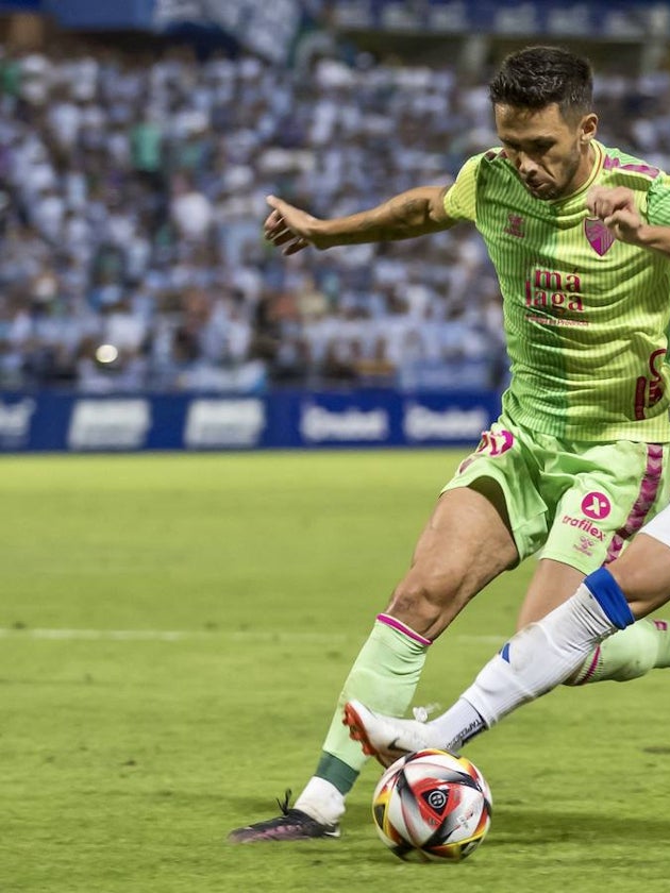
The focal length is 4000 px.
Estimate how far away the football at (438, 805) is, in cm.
1069.5
